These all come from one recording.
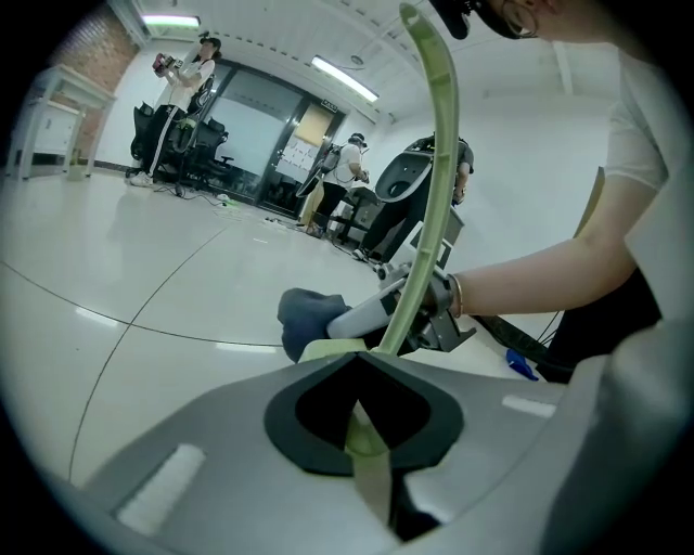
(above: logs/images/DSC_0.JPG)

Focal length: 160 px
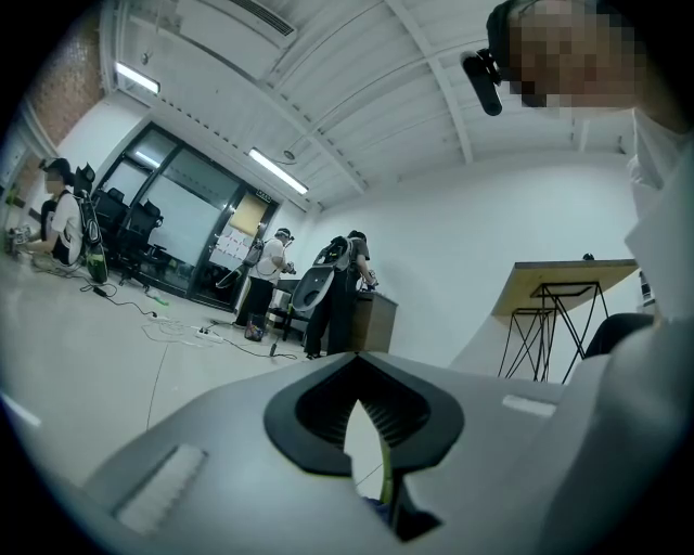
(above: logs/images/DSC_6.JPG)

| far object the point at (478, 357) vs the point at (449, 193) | The point at (449, 193). |
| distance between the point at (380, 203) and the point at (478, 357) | 239 centimeters. |
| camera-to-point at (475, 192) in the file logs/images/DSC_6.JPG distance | 154 centimeters. |
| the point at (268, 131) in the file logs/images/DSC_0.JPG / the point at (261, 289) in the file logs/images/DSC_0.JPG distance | 356 centimeters. |
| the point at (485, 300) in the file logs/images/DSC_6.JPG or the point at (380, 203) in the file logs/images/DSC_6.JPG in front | The point at (485, 300) in the file logs/images/DSC_6.JPG. |
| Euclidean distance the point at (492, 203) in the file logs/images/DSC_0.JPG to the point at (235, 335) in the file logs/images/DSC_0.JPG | 188 centimeters. |
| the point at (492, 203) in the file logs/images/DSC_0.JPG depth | 114 centimeters. |
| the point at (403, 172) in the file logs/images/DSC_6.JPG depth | 237 centimeters. |
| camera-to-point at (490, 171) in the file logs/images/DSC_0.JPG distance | 115 centimeters. |
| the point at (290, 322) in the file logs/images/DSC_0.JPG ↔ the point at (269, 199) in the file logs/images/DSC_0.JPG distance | 343 centimeters. |
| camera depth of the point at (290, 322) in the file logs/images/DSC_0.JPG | 15 centimeters. |
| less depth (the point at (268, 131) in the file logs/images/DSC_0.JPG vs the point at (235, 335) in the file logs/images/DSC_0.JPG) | The point at (235, 335) in the file logs/images/DSC_0.JPG. |
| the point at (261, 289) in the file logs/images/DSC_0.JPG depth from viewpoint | 36 centimeters. |
